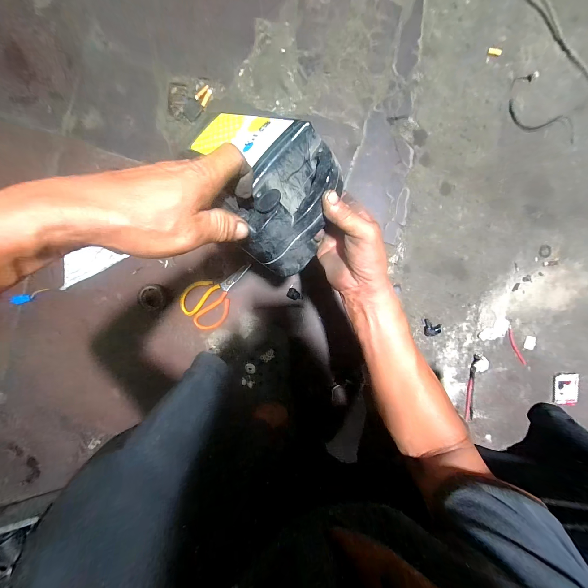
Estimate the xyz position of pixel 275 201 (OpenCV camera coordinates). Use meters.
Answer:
(-0.018, -0.090, 0.246)

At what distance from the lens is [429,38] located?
522 mm

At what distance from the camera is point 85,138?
0.535 metres

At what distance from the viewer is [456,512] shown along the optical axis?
0.692 feet

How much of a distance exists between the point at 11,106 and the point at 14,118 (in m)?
0.024

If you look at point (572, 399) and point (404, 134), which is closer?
point (404, 134)

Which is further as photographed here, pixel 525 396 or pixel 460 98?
pixel 525 396

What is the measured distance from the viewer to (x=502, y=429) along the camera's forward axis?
583 mm

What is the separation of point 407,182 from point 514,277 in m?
0.343

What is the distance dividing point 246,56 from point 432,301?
0.645m

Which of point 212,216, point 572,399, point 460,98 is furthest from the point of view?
point 572,399

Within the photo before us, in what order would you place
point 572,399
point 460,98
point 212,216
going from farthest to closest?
1. point 572,399
2. point 460,98
3. point 212,216

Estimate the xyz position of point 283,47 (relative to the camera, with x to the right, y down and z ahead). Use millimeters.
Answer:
(-22, -503, 515)

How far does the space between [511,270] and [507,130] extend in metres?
0.301

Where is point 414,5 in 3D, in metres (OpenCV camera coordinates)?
(0.240, -0.572, 0.501)

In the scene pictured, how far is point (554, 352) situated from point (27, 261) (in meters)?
0.900

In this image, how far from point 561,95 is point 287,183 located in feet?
2.381

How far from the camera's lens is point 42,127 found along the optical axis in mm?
539

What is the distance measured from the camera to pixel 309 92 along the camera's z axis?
51.5cm

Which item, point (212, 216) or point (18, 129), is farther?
point (18, 129)

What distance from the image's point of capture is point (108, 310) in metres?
0.576

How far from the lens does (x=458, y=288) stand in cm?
55.4

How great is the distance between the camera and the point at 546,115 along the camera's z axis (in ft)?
1.811
